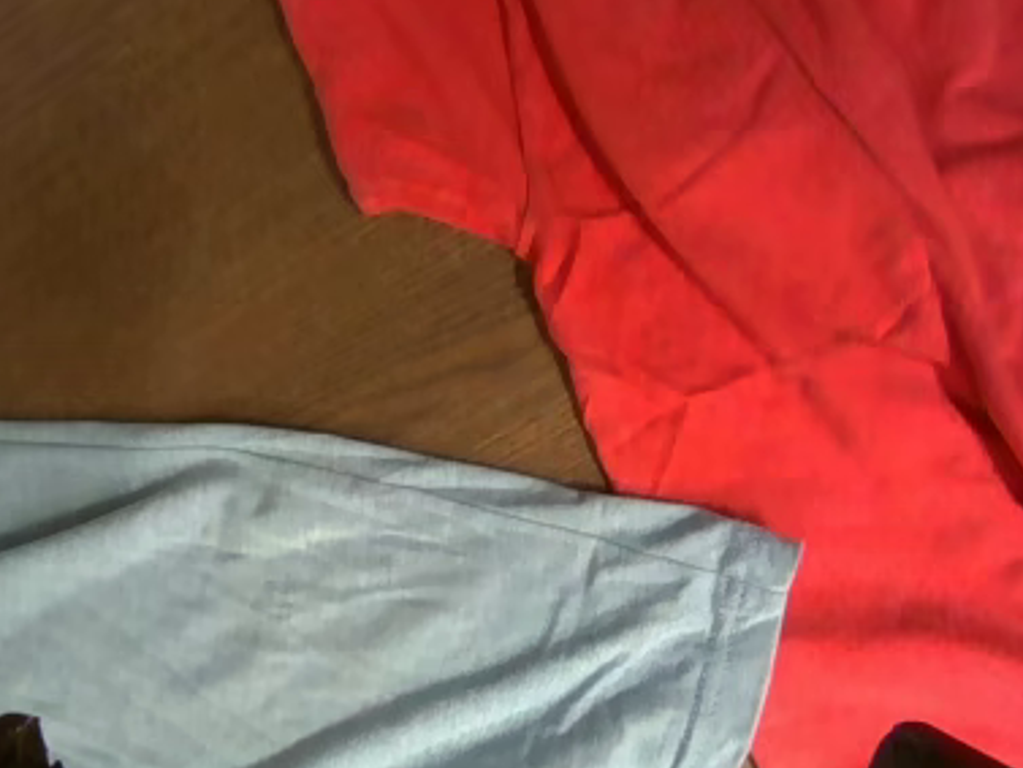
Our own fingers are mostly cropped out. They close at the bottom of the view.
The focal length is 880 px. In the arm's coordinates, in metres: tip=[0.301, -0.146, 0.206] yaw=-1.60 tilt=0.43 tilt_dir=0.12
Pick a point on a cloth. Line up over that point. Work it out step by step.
Cloth: at (910, 199)
Going straight down, the gripper lands at: (502, 540)
Gap right in the picture ≈ 0.133 m
Gap up in the picture ≈ 0.115 m
Picture right, in the arm's axes = (cos(yaw), sin(yaw)) = (cos(-1.60), sin(-1.60)) = (-0.029, -1.000)
Picture up, in the arm's axes = (-sin(yaw), cos(yaw)) = (1.000, -0.029)
Move = gap right × picture right + gap up × picture up = 0.133 × (-0.029, -1.000) + 0.115 × (1.000, -0.029) = (0.111, -0.136) m
New position = tip + move = (0.301, -0.146) + (0.111, -0.136) = (0.412, -0.282) m
Length of the move = √(0.111² + (-0.136)²) = 0.176 m
Lined up already (within 0.02 m)? 0.176 ≥ 0.02, so no
